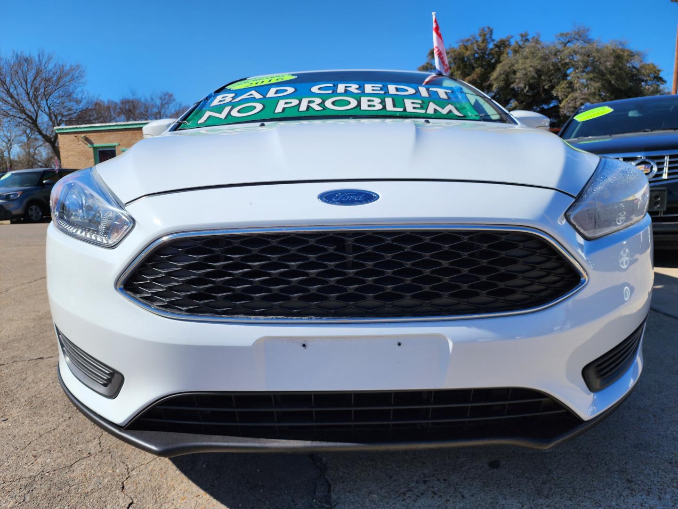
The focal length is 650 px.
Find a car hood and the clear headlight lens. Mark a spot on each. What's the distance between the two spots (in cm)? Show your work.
Car hood: at (348, 156), depth ≈ 201.5 cm
Clear headlight lens: at (89, 209), depth ≈ 195.1 cm
Difference across the image ≈ 79.4 cm
Depth difference = 201.5 − 195.1 = 6.4 cm
Straight-line distance = √(difference across the image² + depth difference²) = √(79.4² + 6.4²) = 79.7 cm
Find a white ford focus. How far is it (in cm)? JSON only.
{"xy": [348, 274], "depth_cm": 177.8}
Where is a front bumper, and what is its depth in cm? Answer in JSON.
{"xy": [348, 345], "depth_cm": 172.7}
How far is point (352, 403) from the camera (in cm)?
178.4
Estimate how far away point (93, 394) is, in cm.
193.1
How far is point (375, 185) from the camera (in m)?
1.849
